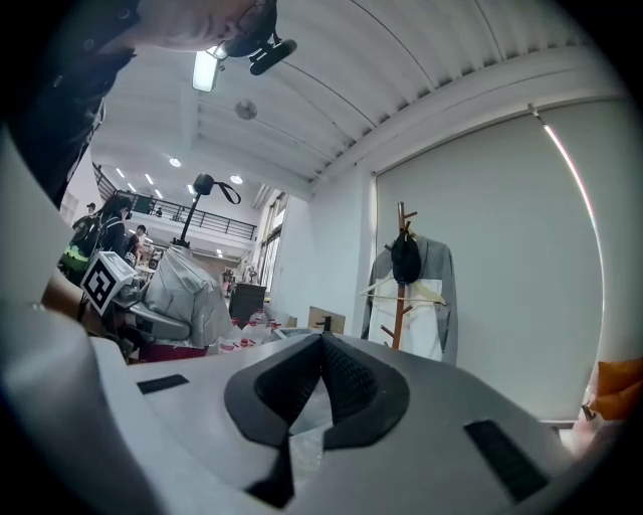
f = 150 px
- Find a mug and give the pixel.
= No mug in view
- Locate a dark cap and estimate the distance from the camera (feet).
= x=406, y=259, 2 feet
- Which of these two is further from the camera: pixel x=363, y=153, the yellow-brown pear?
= Not found
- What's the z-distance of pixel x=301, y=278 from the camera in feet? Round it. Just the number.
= 7
